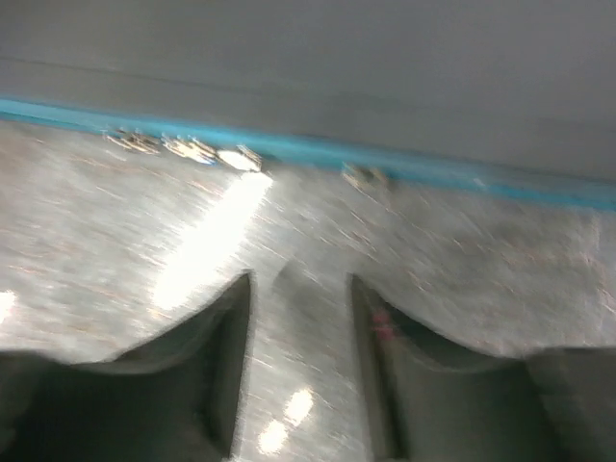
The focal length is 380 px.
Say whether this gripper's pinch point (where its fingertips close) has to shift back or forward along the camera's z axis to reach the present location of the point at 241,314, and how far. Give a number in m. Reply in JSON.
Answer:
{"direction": "back", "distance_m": 0.024}

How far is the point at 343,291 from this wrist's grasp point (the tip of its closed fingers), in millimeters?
30

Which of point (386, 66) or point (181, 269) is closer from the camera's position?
point (386, 66)

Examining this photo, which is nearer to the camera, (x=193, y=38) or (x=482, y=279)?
(x=193, y=38)

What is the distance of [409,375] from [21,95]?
16.8cm

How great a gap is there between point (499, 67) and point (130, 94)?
129mm

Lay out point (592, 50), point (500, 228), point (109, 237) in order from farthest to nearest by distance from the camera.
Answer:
point (109, 237) → point (500, 228) → point (592, 50)

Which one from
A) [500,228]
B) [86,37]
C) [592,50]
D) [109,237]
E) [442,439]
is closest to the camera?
[442,439]

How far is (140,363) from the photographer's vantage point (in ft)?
0.225

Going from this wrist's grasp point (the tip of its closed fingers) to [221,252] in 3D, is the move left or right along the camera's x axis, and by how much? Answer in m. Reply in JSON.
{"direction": "left", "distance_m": 0.038}

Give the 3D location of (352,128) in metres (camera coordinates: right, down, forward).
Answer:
(0.016, -0.035, 0.127)

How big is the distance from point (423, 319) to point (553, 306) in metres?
0.055

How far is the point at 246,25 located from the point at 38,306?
172mm

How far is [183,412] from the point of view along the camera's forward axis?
68 millimetres

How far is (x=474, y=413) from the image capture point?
0.051 metres

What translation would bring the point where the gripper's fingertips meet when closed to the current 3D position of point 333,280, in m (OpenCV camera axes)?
(0.014, 0.001, 0.023)

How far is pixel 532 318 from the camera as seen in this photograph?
0.527 feet

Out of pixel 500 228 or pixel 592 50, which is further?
pixel 500 228

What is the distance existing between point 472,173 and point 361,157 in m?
0.036

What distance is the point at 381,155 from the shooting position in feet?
0.413

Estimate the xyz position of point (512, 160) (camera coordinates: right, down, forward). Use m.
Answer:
(0.066, -0.023, 0.120)

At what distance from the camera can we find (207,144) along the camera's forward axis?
14.0cm

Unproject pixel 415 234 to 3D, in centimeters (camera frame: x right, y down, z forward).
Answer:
(4.8, 0.1, 16.7)

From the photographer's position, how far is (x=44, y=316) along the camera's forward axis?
191 mm

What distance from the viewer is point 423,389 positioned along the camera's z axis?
0.062 m

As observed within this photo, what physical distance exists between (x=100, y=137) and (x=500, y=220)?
0.631ft

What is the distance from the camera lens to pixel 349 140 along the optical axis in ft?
0.417
